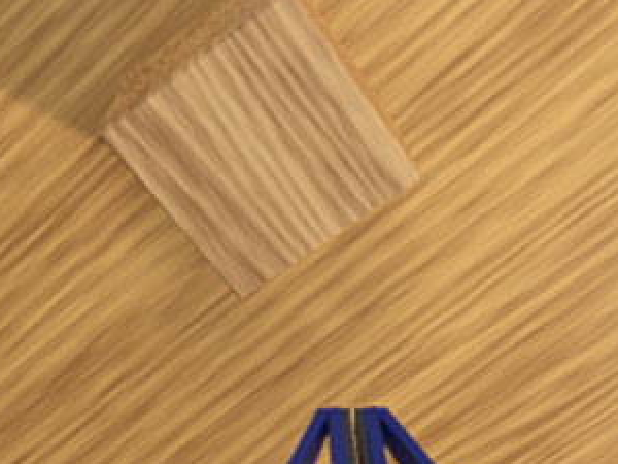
How far apart, point to point, are the cube near column 258, row 133 and the spot at column 291, row 277?
A) 25.2 centimeters
B) 9.0 centimeters
C) 15.1 centimeters
D) 42.1 centimeters
B
Range to the cube near column 258, row 133?
A) 11.7 centimeters
B) 42.8 centimeters
C) 22.4 centimeters
C
camera to the spot at column 62, row 328 distance pls
A) 60.6 centimeters
B) 30.7 centimeters
C) 15.5 centimeters
B
Camera-to-spot at column 312, row 316 range?
A) 31.1 centimeters
B) 48.5 centimeters
A
